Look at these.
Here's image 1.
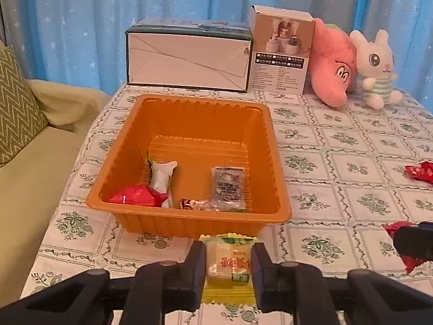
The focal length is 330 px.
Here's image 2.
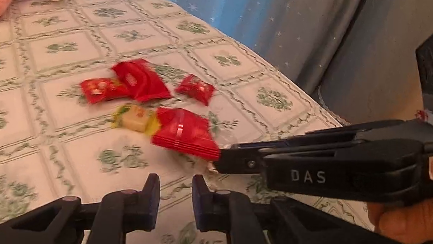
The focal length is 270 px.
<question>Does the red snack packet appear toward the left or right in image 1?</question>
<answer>right</answer>
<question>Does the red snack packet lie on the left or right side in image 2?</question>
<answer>left</answer>
